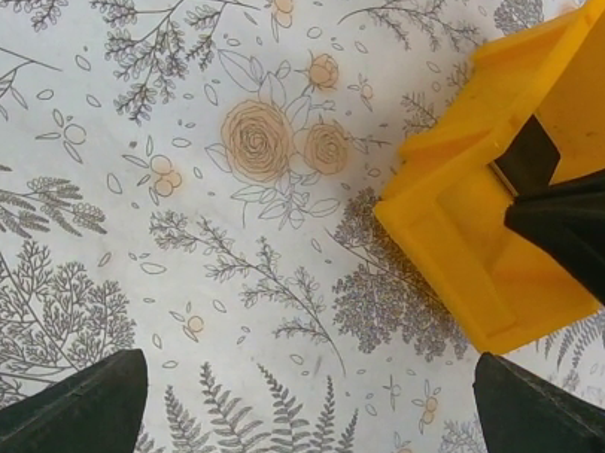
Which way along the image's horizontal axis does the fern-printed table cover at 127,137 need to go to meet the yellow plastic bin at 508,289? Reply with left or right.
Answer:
Right.
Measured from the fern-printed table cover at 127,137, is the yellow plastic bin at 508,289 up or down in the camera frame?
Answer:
Down.
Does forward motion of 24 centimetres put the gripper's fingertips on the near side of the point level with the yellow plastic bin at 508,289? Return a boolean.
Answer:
False
